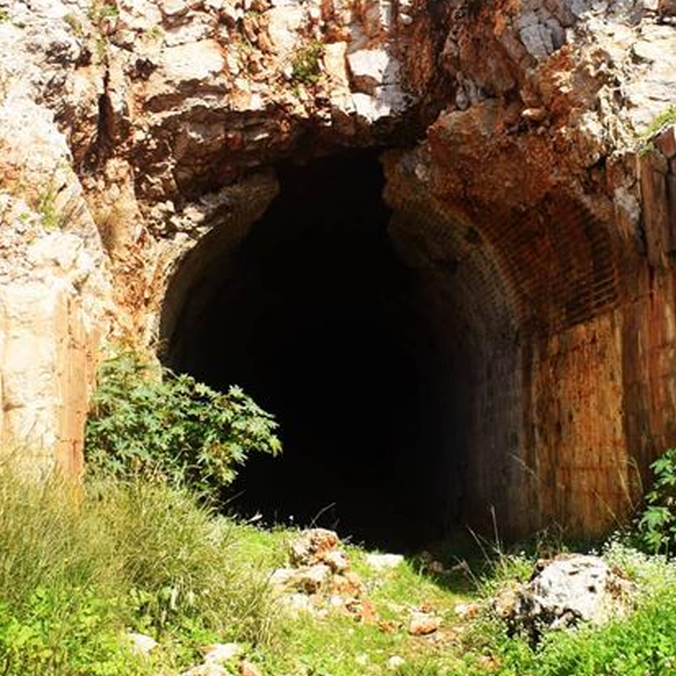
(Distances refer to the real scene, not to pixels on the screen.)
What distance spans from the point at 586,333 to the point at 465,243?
2.68m

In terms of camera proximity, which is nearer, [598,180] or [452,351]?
[598,180]

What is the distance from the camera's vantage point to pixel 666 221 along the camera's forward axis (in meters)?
7.88

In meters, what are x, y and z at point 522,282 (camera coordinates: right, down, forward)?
(2.11, -0.64, 10.90)

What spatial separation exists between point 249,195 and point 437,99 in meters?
2.50

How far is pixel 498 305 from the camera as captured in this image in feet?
38.7

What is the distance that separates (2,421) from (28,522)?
70.3 inches

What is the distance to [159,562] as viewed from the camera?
5.94 metres

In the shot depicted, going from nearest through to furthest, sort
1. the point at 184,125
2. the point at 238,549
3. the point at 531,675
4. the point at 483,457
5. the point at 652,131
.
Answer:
the point at 531,675 → the point at 238,549 → the point at 652,131 → the point at 184,125 → the point at 483,457

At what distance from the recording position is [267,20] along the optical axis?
11.0m

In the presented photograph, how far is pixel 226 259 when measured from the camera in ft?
42.3

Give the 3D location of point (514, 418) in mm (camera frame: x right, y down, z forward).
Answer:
(2089, 945, 11366)

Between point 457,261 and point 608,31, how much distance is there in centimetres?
396

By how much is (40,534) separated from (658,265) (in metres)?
5.42

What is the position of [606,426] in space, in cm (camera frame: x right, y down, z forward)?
(247, 81, 885)

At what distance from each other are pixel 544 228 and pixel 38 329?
17.8 ft

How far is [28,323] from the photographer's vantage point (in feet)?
22.6

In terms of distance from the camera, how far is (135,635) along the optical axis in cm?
530

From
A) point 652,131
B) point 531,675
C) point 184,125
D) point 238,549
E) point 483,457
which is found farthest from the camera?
point 483,457

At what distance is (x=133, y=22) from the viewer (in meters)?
10.4

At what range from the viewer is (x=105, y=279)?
926cm

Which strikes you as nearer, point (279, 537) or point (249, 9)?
point (279, 537)
